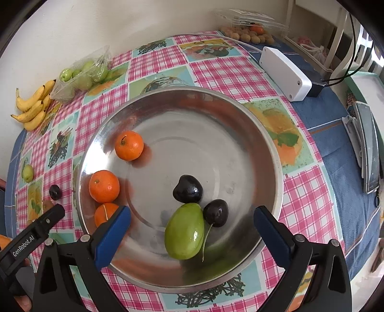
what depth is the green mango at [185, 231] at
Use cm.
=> The camera is 11.7 cm from the green mango at [185, 231].
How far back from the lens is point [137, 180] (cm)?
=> Somewhere near 17.3 cm.
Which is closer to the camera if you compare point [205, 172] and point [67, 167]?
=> Point [205, 172] is closer.
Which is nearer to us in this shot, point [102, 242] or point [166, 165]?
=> Point [102, 242].
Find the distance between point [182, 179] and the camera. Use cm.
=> Roughly 14.5 cm from the viewpoint.
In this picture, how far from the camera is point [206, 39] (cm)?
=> About 27.8 cm from the camera.
